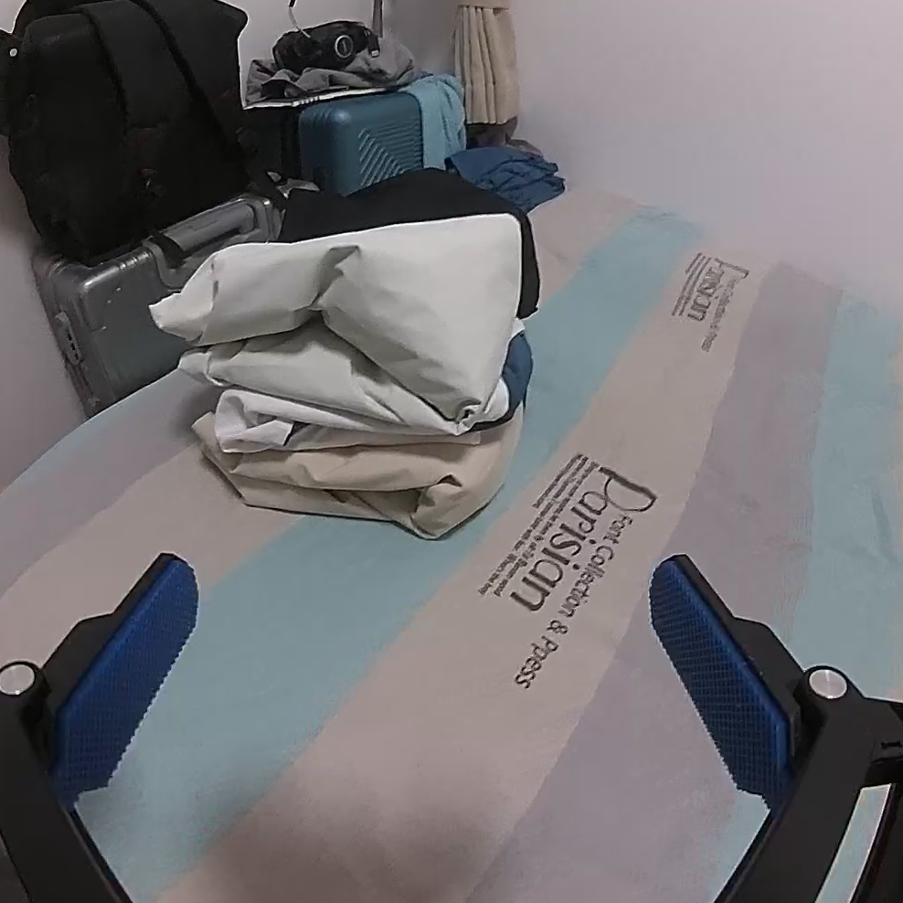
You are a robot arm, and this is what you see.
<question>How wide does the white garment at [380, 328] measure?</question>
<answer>I'd estimate 6.0 inches.</answer>
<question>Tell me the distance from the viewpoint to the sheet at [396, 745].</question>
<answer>Around 13.1 inches.</answer>
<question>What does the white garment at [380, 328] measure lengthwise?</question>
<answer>I'd put the white garment at [380, 328] at 11.0 inches.</answer>
